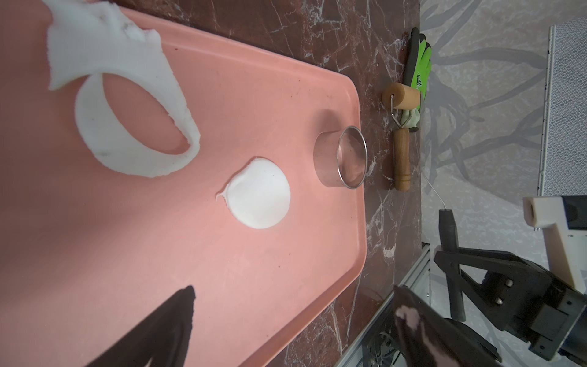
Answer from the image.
Prompt: Is the gripper to the left of the wooden rolling pin at (400, 152) in the image?
Response: Yes.

Prompt: The round white dumpling wrapper at (259, 193), left or right of the fingertips, and how much? (in cm) Reply in plain English.
Response: For the fingers to line up with the round white dumpling wrapper at (259, 193), the hand should shift 3.0 cm to the left.

Prompt: How far in front of the tool tip does the round white dumpling wrapper at (259, 193) sit along the approach axis, ignoring sideways offset? (in cm) Reply in plain English.
Response: In the gripper's forward direction, the gap from the tips to the round white dumpling wrapper at (259, 193) measures 10.3 cm.

